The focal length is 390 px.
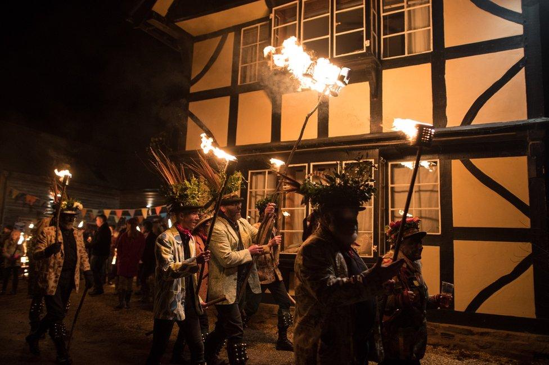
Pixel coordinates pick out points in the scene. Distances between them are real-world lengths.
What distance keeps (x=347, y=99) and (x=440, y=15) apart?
240 centimetres

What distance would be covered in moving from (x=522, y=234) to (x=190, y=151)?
7584 millimetres

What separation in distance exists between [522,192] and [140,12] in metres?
9.62

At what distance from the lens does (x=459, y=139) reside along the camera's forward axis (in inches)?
279

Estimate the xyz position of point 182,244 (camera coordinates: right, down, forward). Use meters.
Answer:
(-1.07, 0.72, 4.54)

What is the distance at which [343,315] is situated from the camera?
8.79 ft

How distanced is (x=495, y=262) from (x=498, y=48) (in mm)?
3858

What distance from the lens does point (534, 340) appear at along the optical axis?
6082 millimetres

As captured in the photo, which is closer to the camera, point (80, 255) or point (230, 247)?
point (230, 247)

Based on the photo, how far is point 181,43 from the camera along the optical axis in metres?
10.8

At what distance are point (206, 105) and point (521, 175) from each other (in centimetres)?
730

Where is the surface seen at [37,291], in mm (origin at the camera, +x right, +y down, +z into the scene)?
(-3281, 1506, 5406)

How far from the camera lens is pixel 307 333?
8.91ft

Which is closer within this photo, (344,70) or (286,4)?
(344,70)

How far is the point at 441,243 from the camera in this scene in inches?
282

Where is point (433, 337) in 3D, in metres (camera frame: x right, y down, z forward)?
(2.74, 2.67, 6.72)

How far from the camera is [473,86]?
724cm

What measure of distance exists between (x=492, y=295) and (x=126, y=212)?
16348 millimetres

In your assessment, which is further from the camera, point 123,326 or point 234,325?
point 123,326

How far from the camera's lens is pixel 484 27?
7.27 m

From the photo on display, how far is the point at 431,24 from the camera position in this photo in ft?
25.6

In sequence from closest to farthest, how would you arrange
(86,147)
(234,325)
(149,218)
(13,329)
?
(234,325)
(13,329)
(149,218)
(86,147)

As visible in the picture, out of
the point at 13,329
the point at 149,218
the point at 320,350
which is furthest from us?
the point at 149,218
